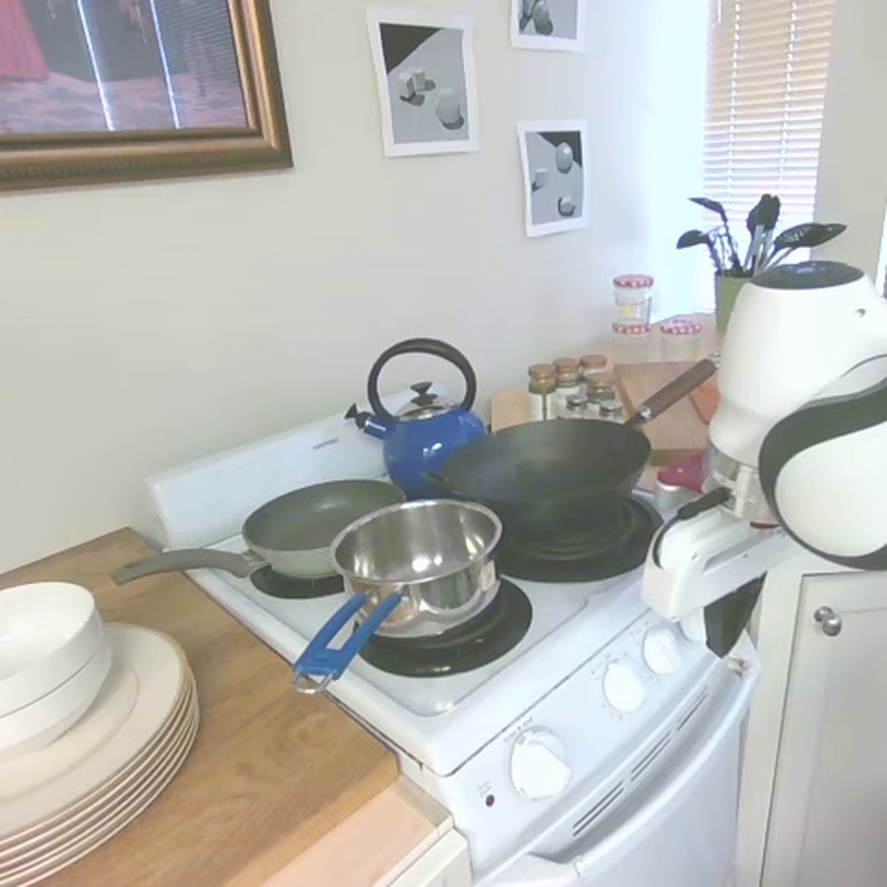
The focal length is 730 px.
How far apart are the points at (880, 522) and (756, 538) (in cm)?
20.2
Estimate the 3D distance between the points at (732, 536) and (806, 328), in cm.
16.9
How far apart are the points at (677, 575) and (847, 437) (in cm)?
19.1
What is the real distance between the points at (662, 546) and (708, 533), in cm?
3.5
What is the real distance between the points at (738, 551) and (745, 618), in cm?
10.6
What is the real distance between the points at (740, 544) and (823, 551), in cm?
16.1
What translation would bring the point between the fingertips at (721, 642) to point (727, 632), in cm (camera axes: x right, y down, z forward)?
-0.5, -1.6, -2.9
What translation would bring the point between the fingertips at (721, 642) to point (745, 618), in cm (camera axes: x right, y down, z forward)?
1.3, -2.7, -2.3
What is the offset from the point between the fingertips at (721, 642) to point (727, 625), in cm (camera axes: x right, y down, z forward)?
-0.7, -2.4, -3.5
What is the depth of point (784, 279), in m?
0.461
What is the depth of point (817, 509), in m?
0.386
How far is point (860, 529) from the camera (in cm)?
37.6
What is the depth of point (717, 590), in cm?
56.7
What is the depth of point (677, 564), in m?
0.524
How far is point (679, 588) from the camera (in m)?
0.534
